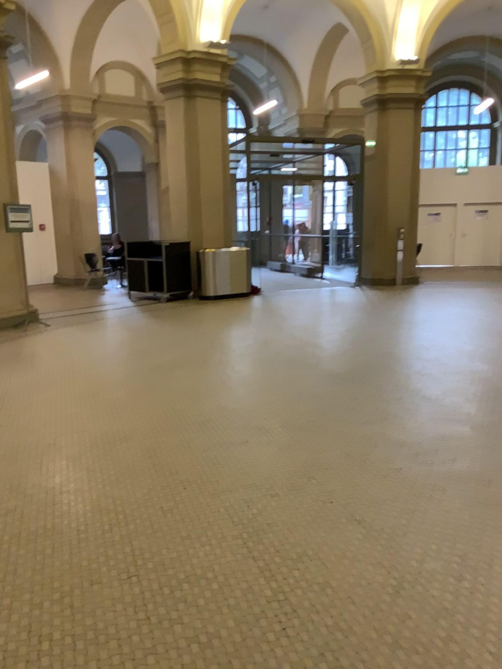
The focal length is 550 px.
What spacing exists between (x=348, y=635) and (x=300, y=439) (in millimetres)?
1872

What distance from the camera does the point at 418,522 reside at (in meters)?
2.76

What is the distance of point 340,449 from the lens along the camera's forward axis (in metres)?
3.67

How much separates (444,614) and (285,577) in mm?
642

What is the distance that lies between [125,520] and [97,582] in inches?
19.5

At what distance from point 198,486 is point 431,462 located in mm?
1447

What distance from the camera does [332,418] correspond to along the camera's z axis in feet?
14.0

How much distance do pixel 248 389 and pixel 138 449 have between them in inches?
58.3

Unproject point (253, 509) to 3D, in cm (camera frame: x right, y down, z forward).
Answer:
(1, 93, 292)

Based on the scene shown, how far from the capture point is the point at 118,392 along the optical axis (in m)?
4.94

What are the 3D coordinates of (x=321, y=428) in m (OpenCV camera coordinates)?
(0.51, 0.70, 4.05)

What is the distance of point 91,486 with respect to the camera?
3.19 metres

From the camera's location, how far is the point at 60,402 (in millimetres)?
4668

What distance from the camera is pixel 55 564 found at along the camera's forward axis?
2471 mm

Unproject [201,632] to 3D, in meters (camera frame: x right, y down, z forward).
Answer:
(-0.19, 1.11, 2.05)

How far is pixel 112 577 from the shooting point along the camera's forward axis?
237 centimetres

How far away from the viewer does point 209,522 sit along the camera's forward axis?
9.17 feet
